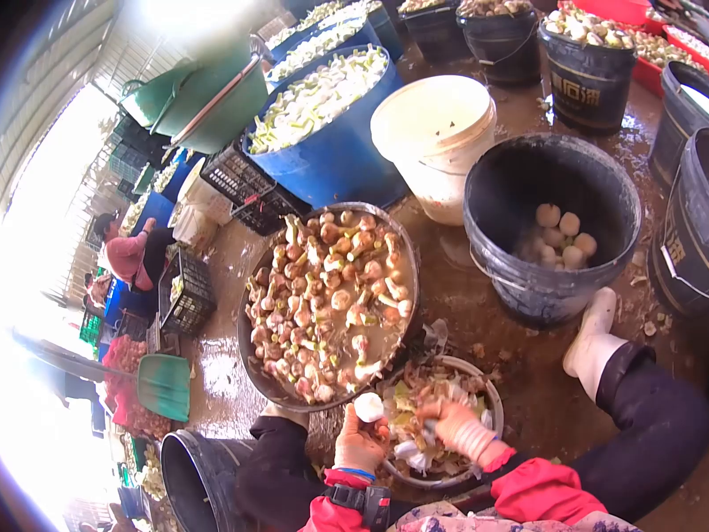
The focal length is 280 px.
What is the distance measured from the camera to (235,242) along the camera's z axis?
5.127 feet

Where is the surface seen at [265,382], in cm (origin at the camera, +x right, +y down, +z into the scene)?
(-27.3, 33.6, 73.0)

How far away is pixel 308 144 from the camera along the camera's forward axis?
719mm

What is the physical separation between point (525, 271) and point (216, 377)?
4.382ft

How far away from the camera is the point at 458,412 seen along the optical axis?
0.361 metres

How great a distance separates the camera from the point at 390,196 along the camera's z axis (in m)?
0.969

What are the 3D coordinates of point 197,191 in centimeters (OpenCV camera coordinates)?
(-94.6, -43.9, 140.7)

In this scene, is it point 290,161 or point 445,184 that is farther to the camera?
point 290,161

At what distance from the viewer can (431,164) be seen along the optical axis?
56.4 centimetres

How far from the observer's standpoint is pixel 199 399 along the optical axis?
46.19 inches

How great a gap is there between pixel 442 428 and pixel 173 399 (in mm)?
1609

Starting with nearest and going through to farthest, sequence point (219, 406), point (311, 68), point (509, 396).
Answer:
point (509, 396)
point (311, 68)
point (219, 406)

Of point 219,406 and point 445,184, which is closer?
point 445,184

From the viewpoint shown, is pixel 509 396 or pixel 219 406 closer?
pixel 509 396

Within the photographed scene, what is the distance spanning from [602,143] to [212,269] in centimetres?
208.8

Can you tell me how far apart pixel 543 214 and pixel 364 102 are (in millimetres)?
548

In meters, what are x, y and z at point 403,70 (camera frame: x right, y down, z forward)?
(0.277, -1.326, 1.490)

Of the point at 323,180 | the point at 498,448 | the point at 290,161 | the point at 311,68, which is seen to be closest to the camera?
the point at 498,448

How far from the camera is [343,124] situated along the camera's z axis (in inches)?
26.90

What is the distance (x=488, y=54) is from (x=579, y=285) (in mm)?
1184

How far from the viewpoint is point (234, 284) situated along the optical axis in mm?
1351

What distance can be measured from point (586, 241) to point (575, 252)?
0.056 m

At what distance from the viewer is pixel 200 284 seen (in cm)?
140.8
